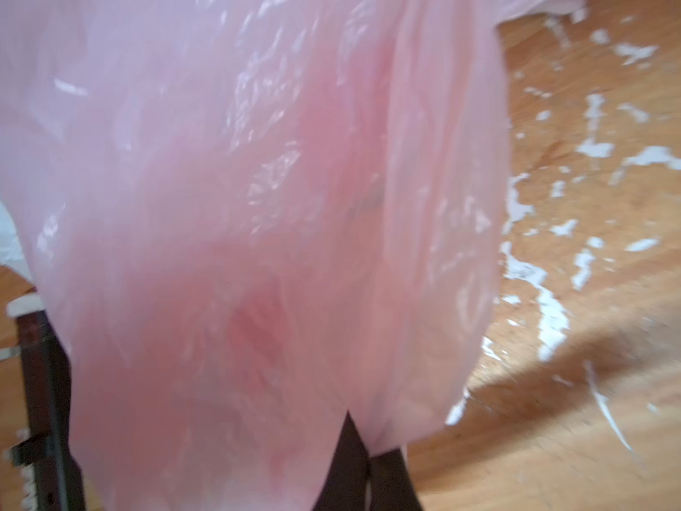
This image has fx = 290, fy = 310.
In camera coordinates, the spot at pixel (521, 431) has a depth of 16.7 cm.
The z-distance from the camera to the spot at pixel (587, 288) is 15.4 cm.
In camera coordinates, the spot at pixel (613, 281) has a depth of 14.9 cm.
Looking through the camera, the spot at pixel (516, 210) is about 16.6 cm away.
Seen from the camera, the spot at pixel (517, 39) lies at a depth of 16.4 cm.
